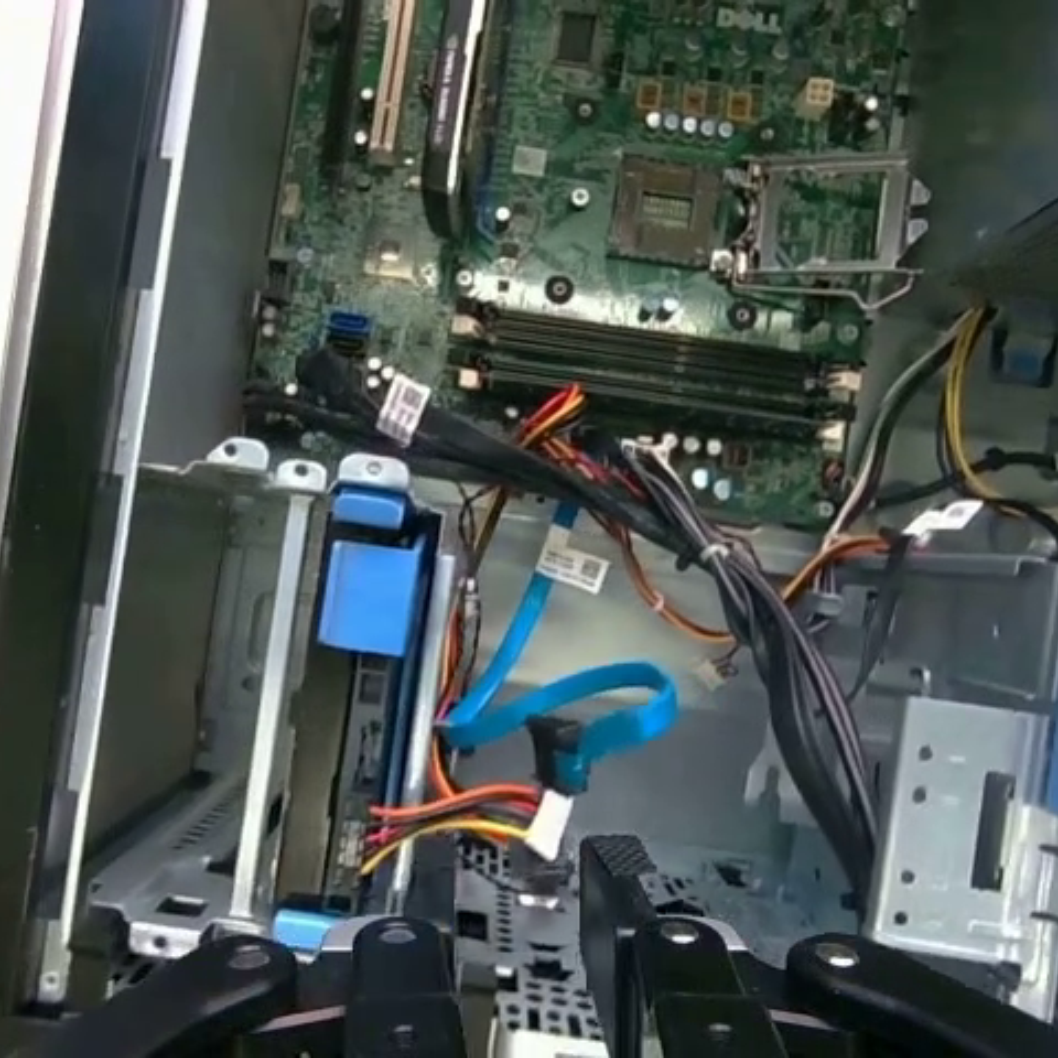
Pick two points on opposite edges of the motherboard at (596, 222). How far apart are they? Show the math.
True span: about 24.7 cm
Opposite edges: (285, 171), (904, 274)
Span in pixels = sqrt((904 - 285)^2 + (274 - 171)^2) = 628 px
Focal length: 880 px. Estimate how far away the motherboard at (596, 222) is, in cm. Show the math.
Depth = focal length * true span / span in pixels = 880 * 24.7 / 628 = 34.6 cm
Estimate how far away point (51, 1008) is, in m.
0.205
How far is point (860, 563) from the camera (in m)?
0.314
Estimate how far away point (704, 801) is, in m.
0.368
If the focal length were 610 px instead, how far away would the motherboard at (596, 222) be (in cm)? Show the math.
Depth = focal length * true span / span in pixels = 610 * 24.7 / 628 = 24.0 cm
